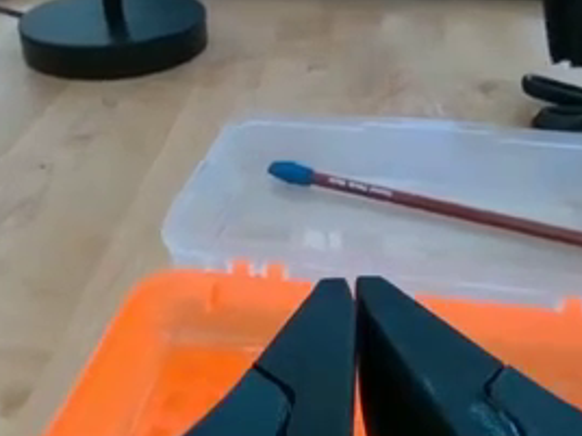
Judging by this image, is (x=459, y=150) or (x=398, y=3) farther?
(x=398, y=3)

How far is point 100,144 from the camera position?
43.4 centimetres

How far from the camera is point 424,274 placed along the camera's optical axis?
321mm

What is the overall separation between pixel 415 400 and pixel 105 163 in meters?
0.367

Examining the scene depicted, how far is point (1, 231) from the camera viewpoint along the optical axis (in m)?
0.360

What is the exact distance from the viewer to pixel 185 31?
1.760 feet

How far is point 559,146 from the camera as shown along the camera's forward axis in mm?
361

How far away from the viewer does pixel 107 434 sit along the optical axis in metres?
0.244

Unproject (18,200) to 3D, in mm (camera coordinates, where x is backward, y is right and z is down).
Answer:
(-383, -150, -10)

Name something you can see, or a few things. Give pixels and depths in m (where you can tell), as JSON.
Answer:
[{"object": "red pencil", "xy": [452, 209], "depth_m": 0.354}, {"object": "clear supply box", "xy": [211, 222]}]

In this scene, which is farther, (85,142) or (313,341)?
(85,142)

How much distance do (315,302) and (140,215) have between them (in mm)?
286

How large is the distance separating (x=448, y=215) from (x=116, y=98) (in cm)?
25.5

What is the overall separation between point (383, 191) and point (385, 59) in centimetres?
21.1

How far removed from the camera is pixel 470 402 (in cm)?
6.9

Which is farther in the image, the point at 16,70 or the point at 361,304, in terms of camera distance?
the point at 16,70

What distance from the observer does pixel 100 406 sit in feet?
0.807

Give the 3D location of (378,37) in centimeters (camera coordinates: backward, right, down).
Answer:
(-57.9, 7.3, -15.0)
